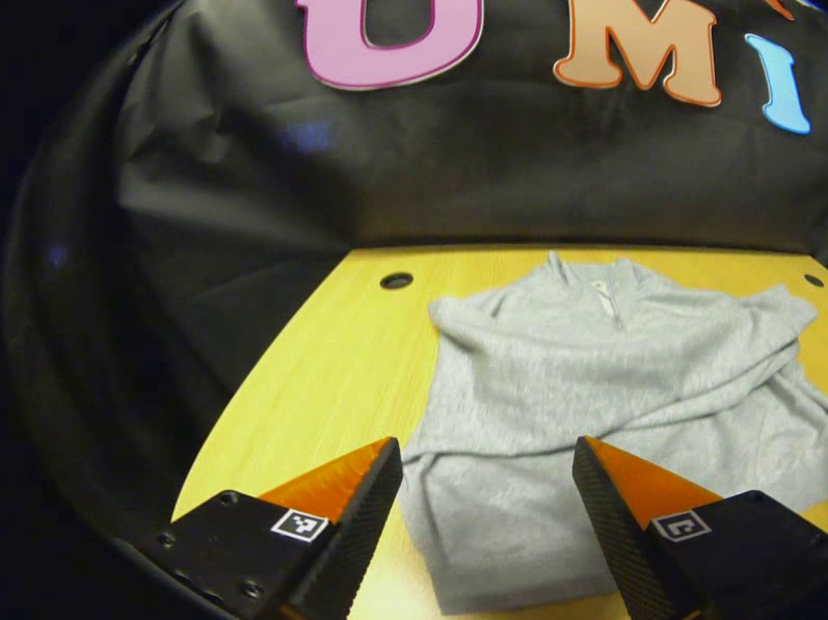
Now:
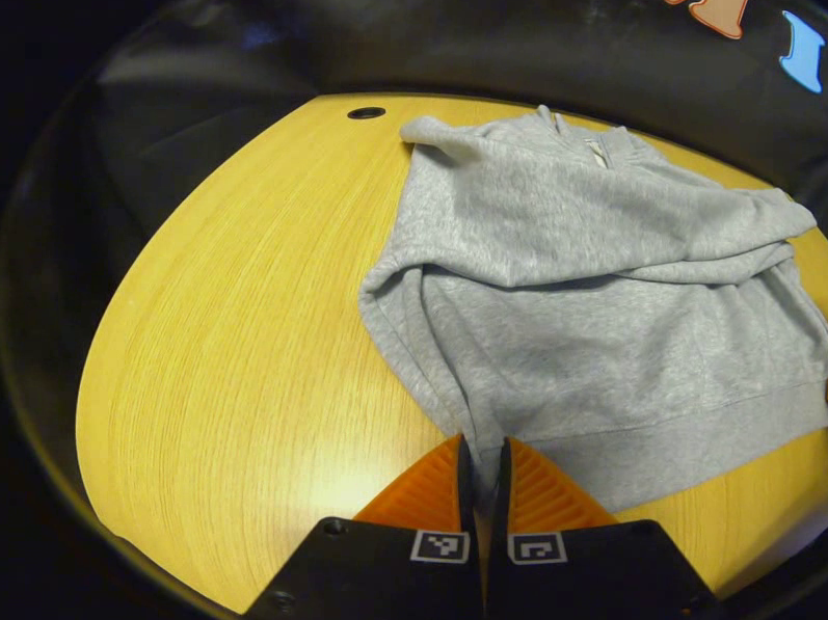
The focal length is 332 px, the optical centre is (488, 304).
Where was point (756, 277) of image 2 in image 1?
[759, 388]
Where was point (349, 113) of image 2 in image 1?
[382, 281]
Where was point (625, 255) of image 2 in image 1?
[609, 421]
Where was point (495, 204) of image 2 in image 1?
[500, 394]
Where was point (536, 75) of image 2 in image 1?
[540, 214]
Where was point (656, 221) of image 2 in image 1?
[642, 380]
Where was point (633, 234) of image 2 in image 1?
[621, 397]
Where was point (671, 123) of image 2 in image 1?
[675, 228]
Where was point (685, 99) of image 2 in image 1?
[682, 200]
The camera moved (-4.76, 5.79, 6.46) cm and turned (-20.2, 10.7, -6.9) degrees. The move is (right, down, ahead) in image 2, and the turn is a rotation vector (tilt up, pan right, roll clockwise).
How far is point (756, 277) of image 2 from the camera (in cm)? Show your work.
Same point in image 1: (759, 388)
Lens distortion: too large to triangulate
Depth ≈ 24.4 cm
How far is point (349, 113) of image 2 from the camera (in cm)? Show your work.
Same point in image 1: (382, 281)
Lens distortion: too large to triangulate
Depth ≈ 36.0 cm
